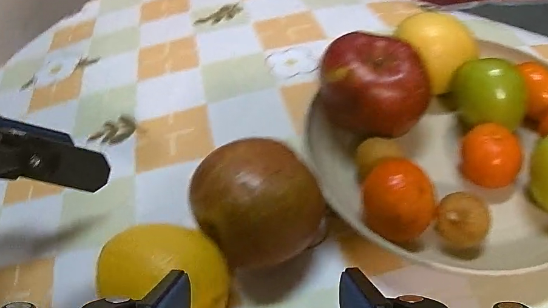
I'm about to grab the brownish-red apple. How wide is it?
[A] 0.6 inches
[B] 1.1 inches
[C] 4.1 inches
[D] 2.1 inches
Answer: [D]
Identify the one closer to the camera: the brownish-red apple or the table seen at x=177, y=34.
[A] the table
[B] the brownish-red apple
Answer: [B]
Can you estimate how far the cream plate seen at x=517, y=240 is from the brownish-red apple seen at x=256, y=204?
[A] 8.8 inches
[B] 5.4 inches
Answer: [B]
